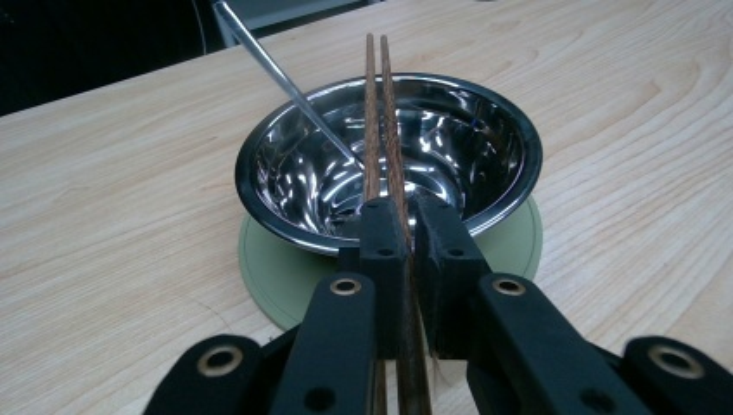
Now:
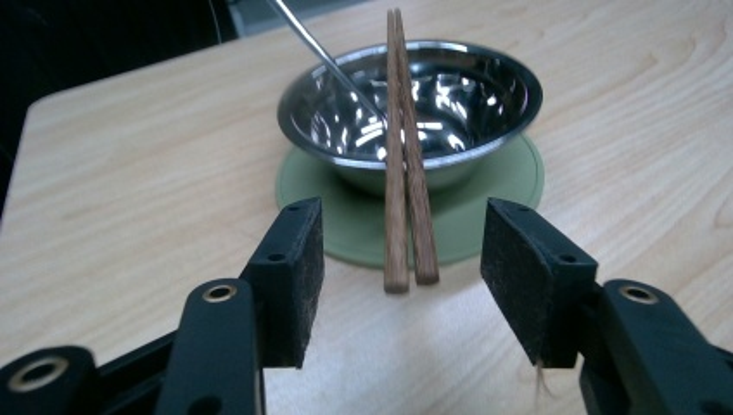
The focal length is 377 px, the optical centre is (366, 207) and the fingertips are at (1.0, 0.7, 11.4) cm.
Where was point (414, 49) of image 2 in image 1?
[399, 82]
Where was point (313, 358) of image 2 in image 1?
out of view
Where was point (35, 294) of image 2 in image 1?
out of view
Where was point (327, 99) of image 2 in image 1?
[295, 145]
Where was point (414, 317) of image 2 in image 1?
out of view
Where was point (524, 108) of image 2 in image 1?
[522, 165]
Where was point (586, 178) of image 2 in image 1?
[590, 237]
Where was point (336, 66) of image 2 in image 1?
[308, 105]
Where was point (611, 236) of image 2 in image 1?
[620, 316]
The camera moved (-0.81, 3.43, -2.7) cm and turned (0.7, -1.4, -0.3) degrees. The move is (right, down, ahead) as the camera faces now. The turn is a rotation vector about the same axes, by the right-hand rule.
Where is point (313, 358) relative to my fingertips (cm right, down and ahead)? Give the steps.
Same point in image 1: out of view, so can't triangulate
Depth ≈ 15.4 cm
Right of the camera = (x - centre x) × depth / focal length = (313 - 366) × 15.4 / 377 = -2.2 cm
Down from the camera = (y - centre y) × depth / focal length = (358 - 207) × 15.4 / 377 = 6.2 cm
From the fingertips = (right, down, depth) - fingertips = (-2.2, 6.2, 15.4) - (1.0, 0.7, 11.4) = (-3.2, 5.5, 4.0) cm
Between the fingers? no
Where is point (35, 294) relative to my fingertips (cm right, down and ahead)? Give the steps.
Same point in image 1: out of view, so can't triangulate
Depth ≈ 19.4 cm
Right of the camera ≈ -17.3 cm
Down from the camera ≈ 4.5 cm
From the fingertips = (right, down, depth) - fingertips = (-17.3, 4.5, 19.4) - (1.0, 0.7, 11.4) = (-18.3, 3.8, 8.0) cm
Between the fingers? no
